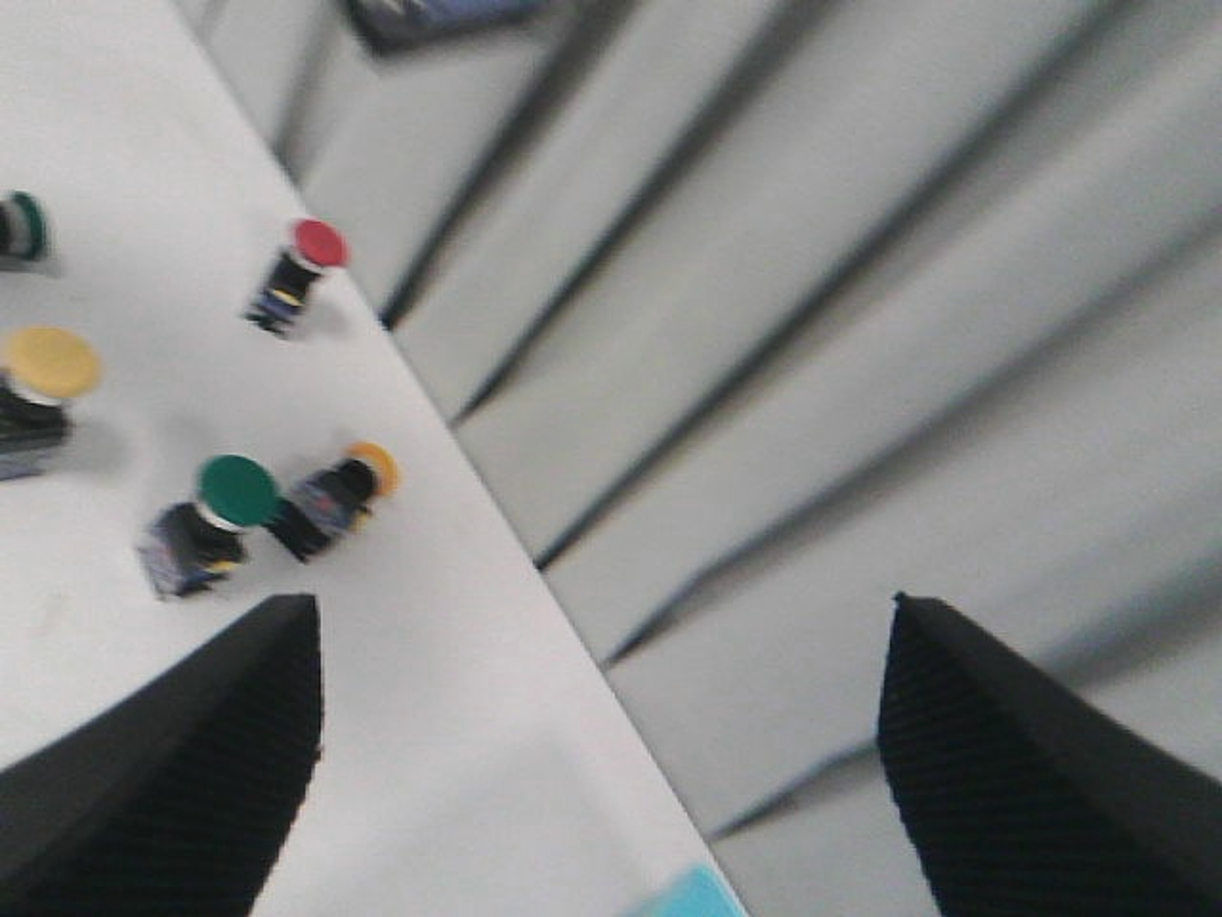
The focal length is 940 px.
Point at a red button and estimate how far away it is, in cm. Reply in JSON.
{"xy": [316, 239], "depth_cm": 60.3}
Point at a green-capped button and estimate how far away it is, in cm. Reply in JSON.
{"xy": [239, 491], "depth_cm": 44.7}
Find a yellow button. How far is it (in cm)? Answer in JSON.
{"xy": [52, 362], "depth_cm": 41.4}
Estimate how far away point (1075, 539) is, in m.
0.450
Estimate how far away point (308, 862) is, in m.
0.445
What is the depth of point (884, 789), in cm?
54.0
